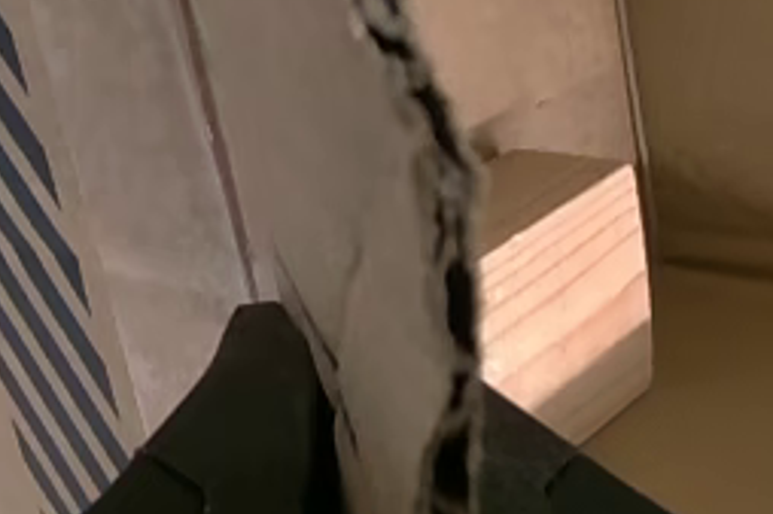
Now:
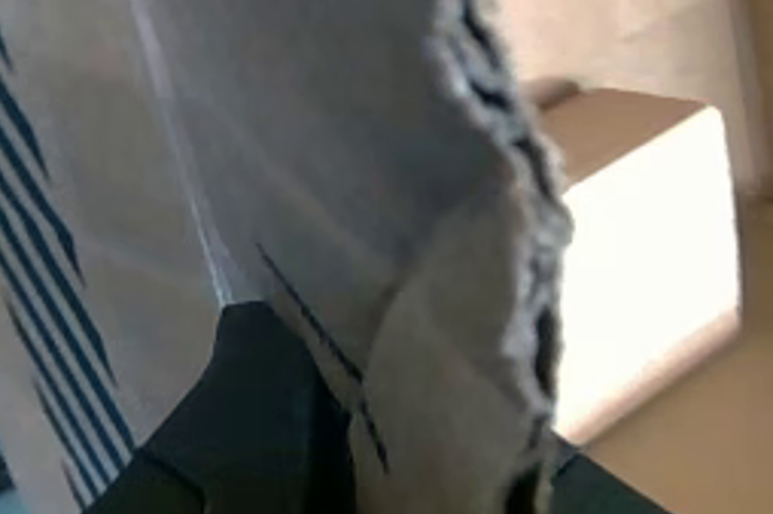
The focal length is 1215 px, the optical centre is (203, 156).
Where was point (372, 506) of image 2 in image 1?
on the gripper
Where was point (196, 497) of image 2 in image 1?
on the gripper
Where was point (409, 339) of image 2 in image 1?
on the gripper
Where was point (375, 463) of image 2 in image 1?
on the gripper
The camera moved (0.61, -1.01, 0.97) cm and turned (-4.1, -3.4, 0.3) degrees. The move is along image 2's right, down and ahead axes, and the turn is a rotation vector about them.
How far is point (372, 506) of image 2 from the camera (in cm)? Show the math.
Match in image 1: it moves with the camera, so can't triangulate
Estimated depth ≈ 8.2 cm
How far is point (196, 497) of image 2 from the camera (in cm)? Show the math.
Match in image 1: it moves with the camera, so can't triangulate
Estimated depth ≈ 6.8 cm
